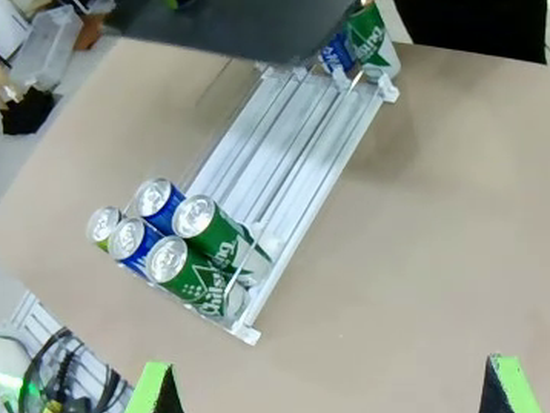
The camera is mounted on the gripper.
Let me know the depth of the green can at (221, 238).
Around 57.3 centimeters.
More than 2 centimeters wide: is that true of the green can at (221, 238)?
Yes.
